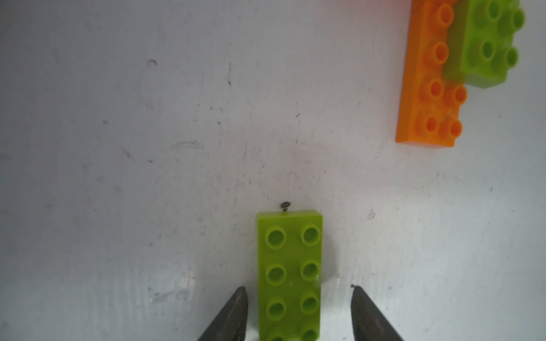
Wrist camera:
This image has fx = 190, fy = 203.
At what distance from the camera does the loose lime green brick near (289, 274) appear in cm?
8.6
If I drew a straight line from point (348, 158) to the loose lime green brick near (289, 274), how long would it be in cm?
6.2
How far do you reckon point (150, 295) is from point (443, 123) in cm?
16.6
